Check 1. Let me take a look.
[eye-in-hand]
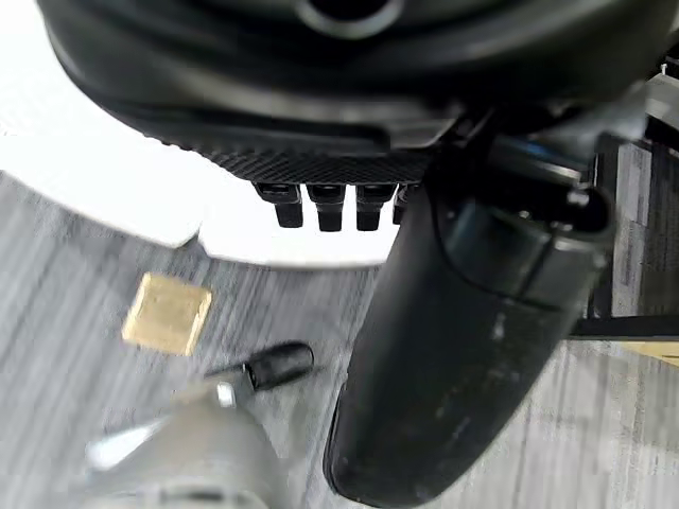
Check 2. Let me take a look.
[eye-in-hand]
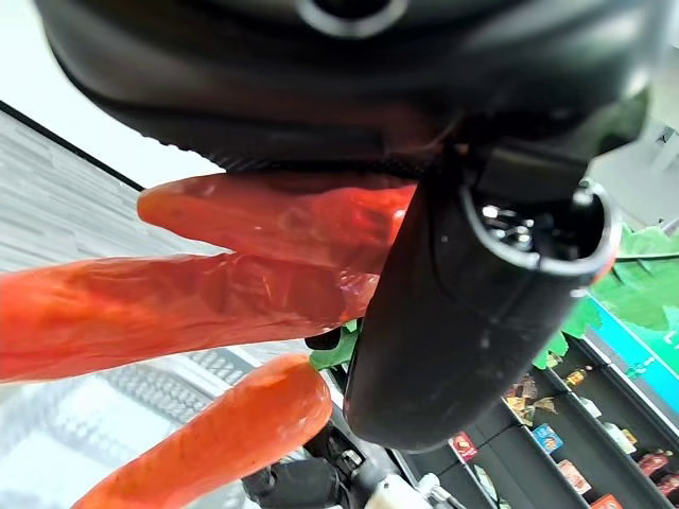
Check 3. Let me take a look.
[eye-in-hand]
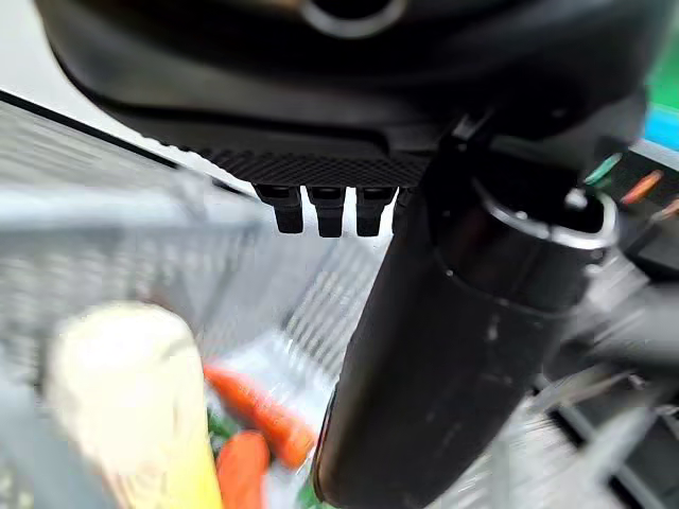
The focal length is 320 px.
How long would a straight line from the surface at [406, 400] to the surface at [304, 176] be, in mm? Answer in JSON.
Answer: {"result_mm": 58}
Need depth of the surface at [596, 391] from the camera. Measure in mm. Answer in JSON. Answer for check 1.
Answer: {"result_mm": 772}
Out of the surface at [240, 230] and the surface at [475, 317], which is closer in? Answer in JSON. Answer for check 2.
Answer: {"result": "surface at [475, 317]"}
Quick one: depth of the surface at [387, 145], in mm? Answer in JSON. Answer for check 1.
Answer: {"result_mm": 60}
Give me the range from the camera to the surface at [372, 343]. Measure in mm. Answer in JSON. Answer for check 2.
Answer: {"result_mm": 78}
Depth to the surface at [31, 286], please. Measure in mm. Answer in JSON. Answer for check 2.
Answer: {"result_mm": 86}
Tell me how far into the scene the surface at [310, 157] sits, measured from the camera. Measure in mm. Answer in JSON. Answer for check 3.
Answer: {"result_mm": 68}
